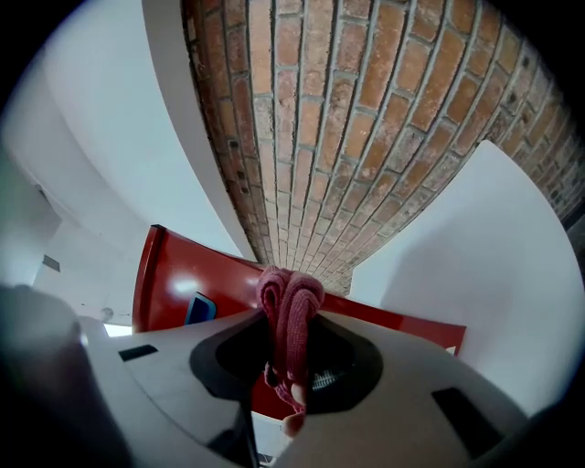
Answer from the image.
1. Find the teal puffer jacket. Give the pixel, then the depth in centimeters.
can't see any teal puffer jacket
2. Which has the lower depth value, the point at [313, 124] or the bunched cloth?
the bunched cloth
